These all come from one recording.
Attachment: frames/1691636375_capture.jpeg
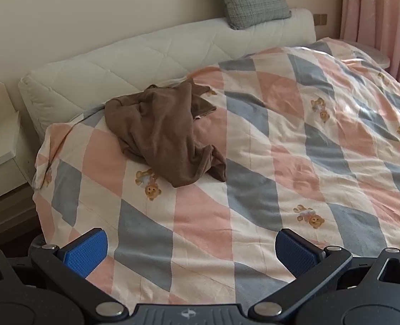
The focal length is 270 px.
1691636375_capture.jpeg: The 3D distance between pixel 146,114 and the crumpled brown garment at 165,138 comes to 12.3 cm.
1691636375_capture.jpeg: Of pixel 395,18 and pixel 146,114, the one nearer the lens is pixel 146,114.
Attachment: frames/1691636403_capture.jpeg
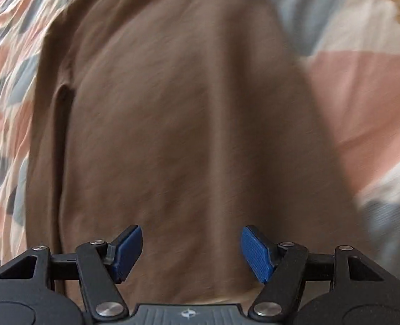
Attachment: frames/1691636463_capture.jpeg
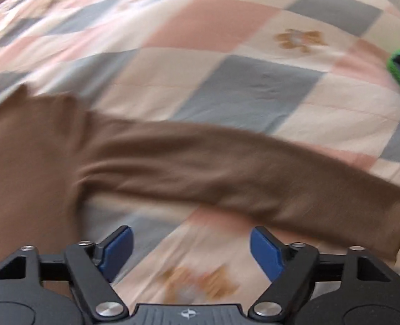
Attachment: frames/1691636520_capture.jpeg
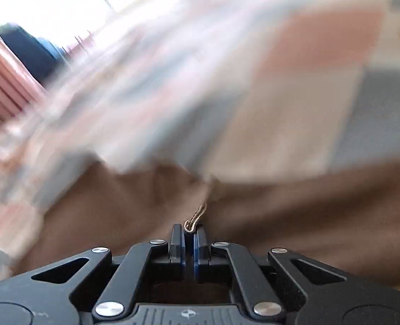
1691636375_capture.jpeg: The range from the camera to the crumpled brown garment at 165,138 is 59.7 cm.
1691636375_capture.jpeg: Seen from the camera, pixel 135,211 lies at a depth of 55.6 cm.
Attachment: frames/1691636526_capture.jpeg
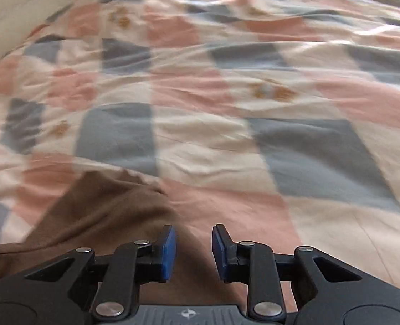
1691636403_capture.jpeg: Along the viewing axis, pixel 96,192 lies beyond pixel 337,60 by 10.9 cm.
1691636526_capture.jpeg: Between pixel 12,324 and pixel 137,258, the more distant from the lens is pixel 137,258.
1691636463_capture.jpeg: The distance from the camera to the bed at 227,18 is 38.7 cm.
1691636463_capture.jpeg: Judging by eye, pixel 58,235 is 28.5 cm from the camera.
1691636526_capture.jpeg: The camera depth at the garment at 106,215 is 24.3 cm.
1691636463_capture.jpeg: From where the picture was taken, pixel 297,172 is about 28.2 cm away.
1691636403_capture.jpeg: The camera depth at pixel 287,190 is 17.5 cm.
